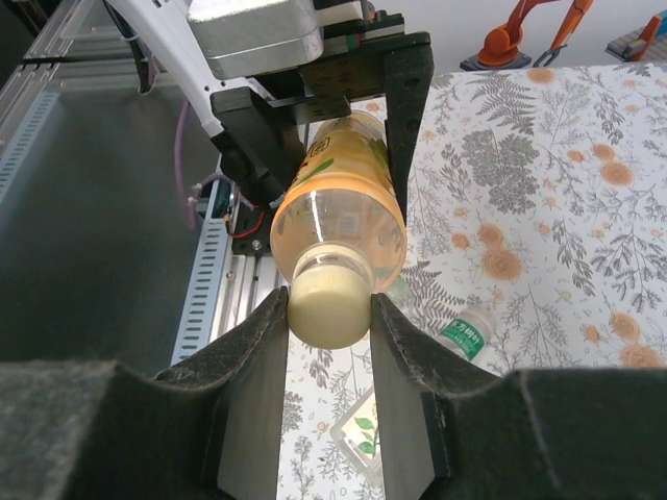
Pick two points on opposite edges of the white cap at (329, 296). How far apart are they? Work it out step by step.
Physical size ≈ 3.0 cm
Edges: (327, 348), (331, 264)
Size in pixels = √((331 - 327)² + (348 - 264)²) = 84 px
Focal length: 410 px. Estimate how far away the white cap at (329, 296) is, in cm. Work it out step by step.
Depth = focal length · physical size / size in pixels = 410 · 3.0 / 84 = 14.6 cm
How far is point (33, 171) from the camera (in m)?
0.658
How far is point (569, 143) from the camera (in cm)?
58.5
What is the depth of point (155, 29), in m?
0.394
